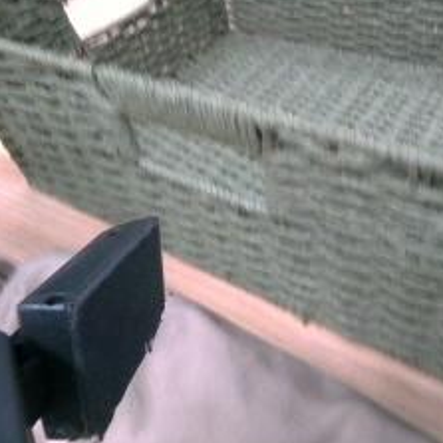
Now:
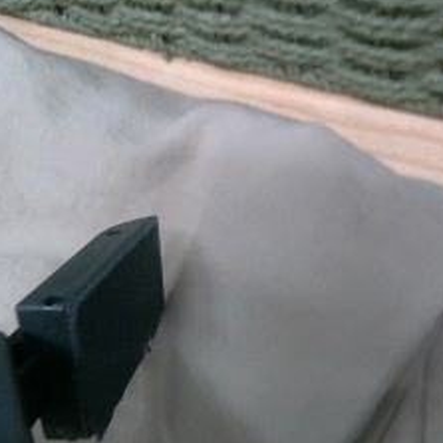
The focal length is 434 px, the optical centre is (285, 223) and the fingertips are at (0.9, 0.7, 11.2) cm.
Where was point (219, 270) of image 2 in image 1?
out of view
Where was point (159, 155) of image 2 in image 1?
[316, 440]
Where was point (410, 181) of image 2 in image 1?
out of view
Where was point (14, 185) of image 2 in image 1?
out of view
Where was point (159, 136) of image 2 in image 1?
[317, 424]
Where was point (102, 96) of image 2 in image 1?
[273, 378]
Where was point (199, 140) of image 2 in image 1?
[343, 430]
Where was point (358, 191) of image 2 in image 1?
out of view
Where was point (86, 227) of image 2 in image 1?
out of view
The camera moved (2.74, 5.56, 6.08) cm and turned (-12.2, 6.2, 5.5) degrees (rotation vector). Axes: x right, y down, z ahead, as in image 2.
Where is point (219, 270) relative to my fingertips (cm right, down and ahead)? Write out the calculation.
Same point in image 1: out of view, so can't triangulate
Depth ≈ 9.6 cm
Right of the camera = (x - centre x) · depth / focal length = (219 - 285) · 9.6 / 434 = -1.5 cm
Down from the camera = (y - centre y) · depth / focal length = (270 - 223) · 9.6 / 434 = 1.0 cm
Offset = (right, down, depth) - fingertips = (-1.5, 1.0, 9.6) - (0.9, 0.7, 11.2) = (-2.4, 0.3, -1.6) cm
If I closed now, would that point be between the fingertips? maybe
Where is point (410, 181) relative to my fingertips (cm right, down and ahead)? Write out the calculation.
Same point in image 1: out of view, so can't triangulate
Depth ≈ 10.6 cm
Right of the camera = (x - centre x) · depth / focal length = (410 - 285) · 10.6 / 434 = 3.1 cm
Down from the camera = (y - centre y) · depth / focal length = (181 - 223) · 10.6 / 434 = -1.0 cm
Offset = (right, down, depth) - fingertips = (3.1, -1.0, 10.6) - (0.9, 0.7, 11.2) = (2.2, -1.7, -0.6) cm
If I closed now, would that point be between the fingertips? no
